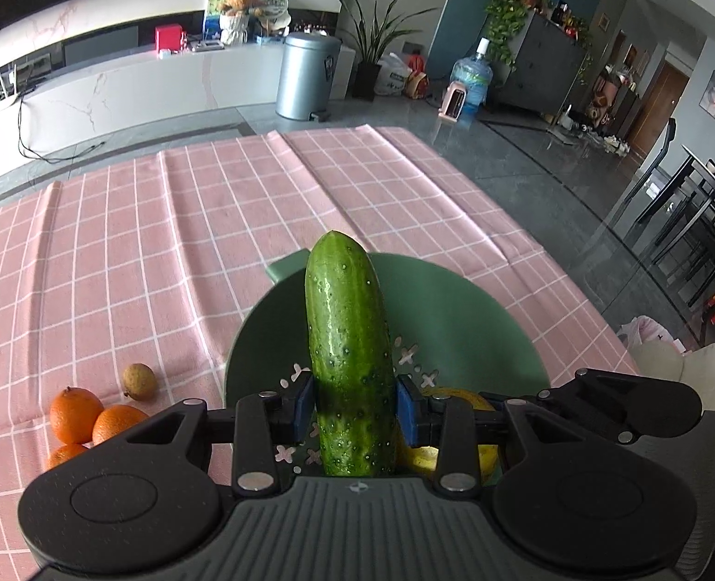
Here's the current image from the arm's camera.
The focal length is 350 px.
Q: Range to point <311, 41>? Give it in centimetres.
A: 115.4 centimetres
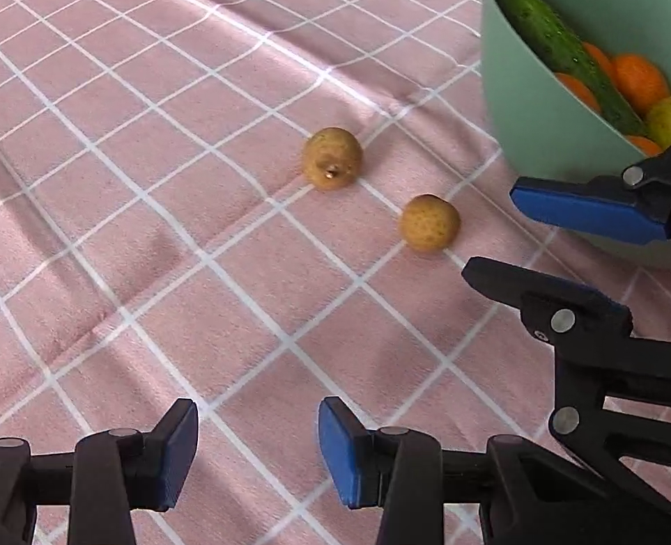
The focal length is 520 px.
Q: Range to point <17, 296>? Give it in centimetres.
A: 18.5 centimetres
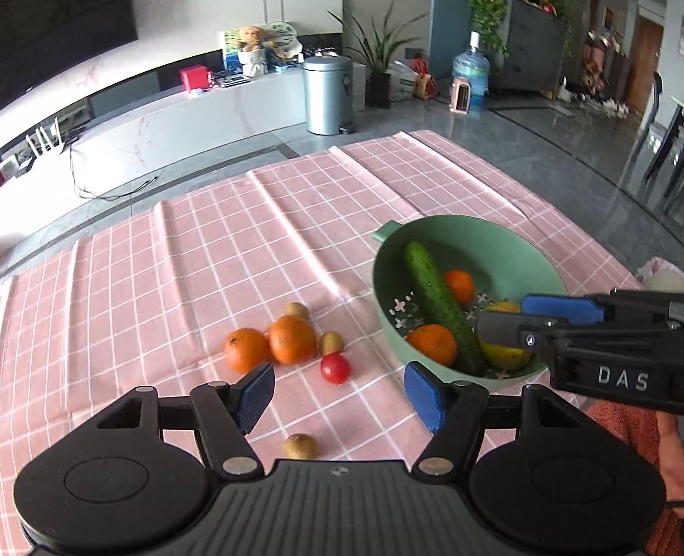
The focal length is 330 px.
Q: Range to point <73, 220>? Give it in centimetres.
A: 120.9 centimetres
